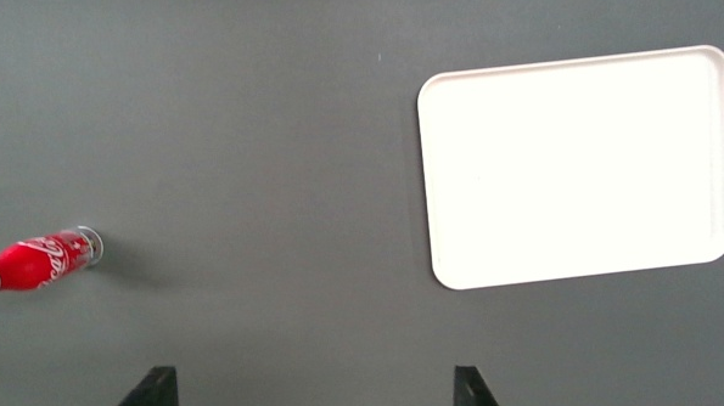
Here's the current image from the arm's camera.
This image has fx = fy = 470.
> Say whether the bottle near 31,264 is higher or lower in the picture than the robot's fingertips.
Higher.
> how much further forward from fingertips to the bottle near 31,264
30.1 cm.
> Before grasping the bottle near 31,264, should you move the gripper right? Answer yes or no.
No.
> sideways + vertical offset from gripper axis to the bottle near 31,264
Left by 29.7 cm; down by 3.6 cm.
